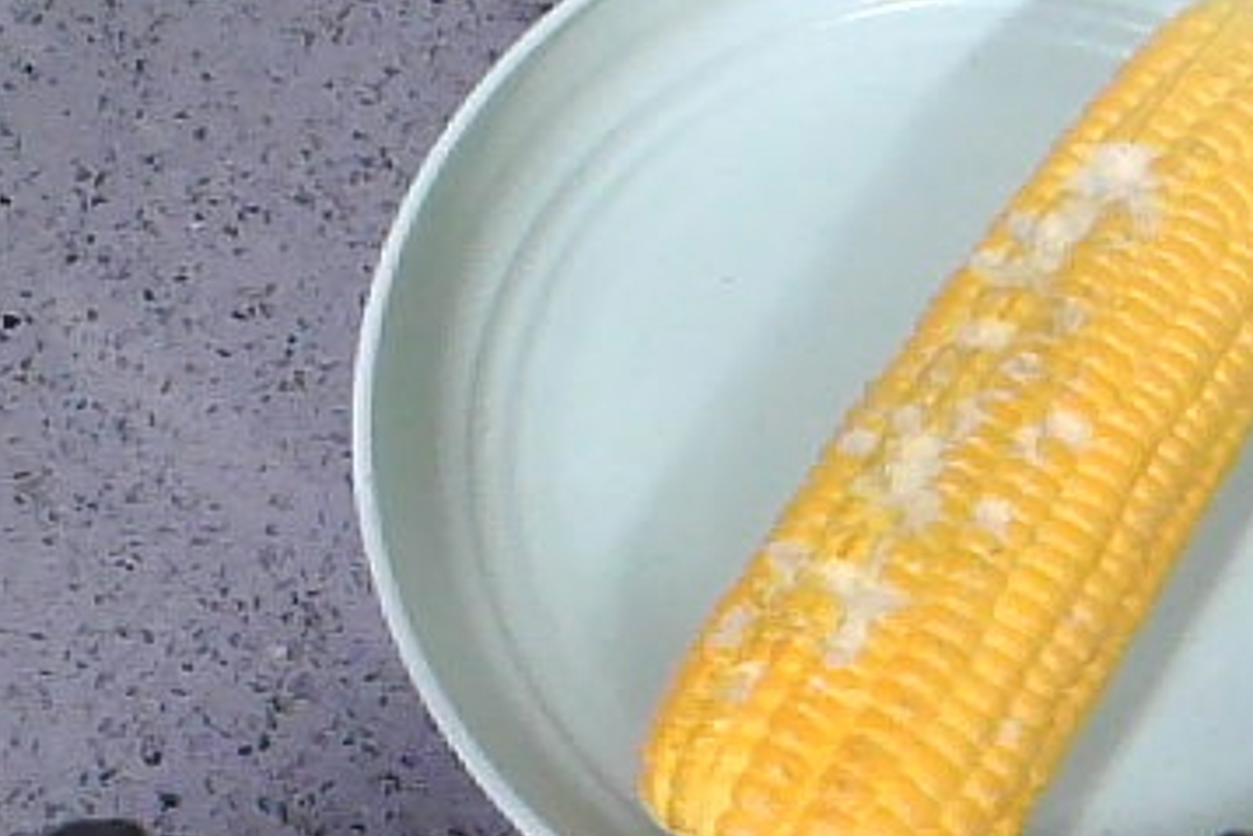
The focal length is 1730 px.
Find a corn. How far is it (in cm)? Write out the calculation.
Position in the image: (876, 701)
Edges: (922, 323), (1205, 503)
Size in the image = √((1205 − 922)² + (503 − 323)²) = 335 px
Real size ≈ 4.6 cm
Depth = focal length × real size ÷ size in the image = 1730 × 4.6 ÷ 335 = 23.8 cm
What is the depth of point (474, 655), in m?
0.256
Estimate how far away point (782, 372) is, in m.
0.277
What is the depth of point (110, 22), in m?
0.323
